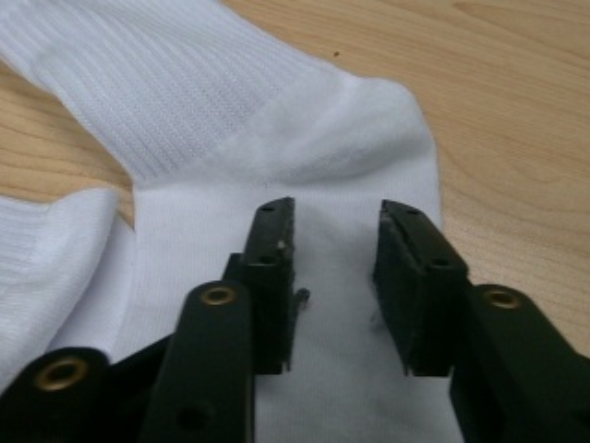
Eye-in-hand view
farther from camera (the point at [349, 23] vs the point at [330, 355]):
the point at [349, 23]
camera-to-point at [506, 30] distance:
14 centimetres
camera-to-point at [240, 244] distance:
10 centimetres
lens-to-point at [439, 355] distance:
7 centimetres
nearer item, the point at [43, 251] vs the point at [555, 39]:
the point at [43, 251]
